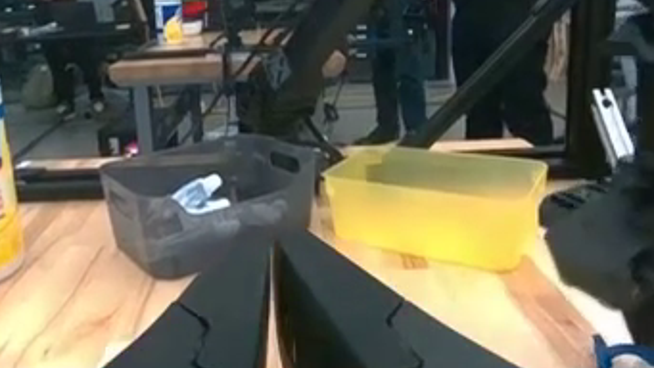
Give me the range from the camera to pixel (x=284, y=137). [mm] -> ~760 millimetres
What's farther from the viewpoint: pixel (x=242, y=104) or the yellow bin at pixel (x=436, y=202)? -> pixel (x=242, y=104)
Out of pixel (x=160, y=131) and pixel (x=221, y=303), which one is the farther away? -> pixel (x=160, y=131)
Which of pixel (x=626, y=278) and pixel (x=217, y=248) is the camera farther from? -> pixel (x=217, y=248)
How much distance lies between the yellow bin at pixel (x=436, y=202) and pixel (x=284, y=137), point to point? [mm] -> ~242 millimetres
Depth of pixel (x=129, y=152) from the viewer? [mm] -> ~2568 millimetres
